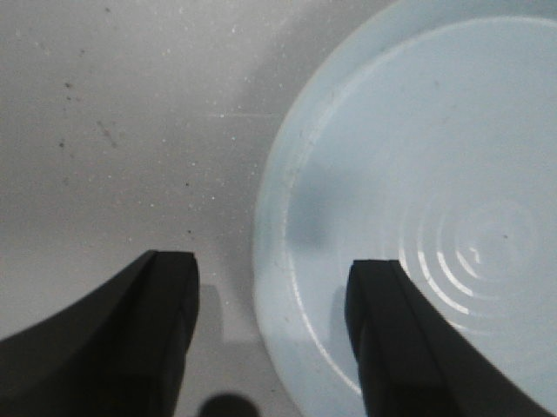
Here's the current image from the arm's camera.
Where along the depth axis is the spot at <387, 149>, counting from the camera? approximately 0.153 metres
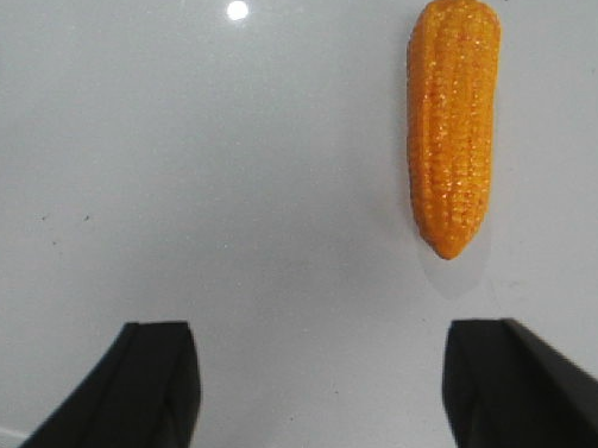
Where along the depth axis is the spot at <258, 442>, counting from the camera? approximately 0.295 metres
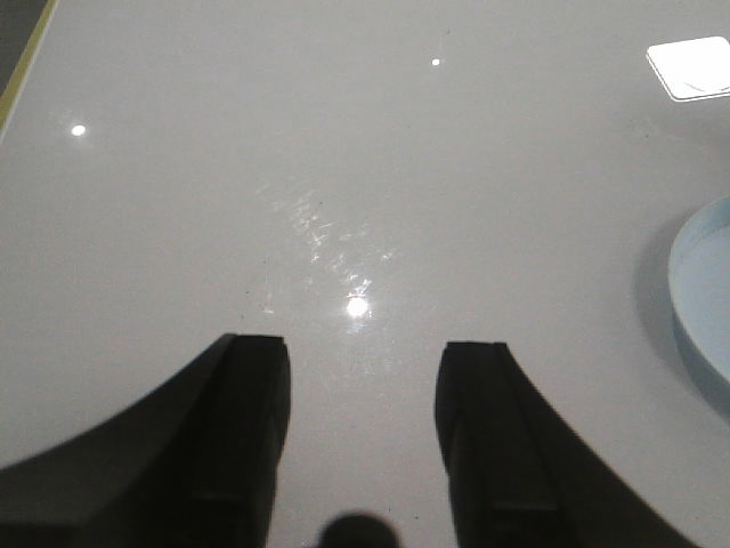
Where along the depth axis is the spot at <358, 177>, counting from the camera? approximately 0.481 metres
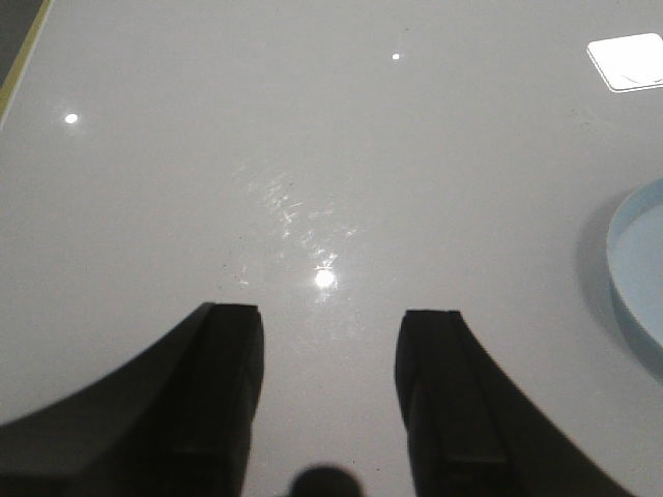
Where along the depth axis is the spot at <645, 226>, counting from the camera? approximately 0.399 metres
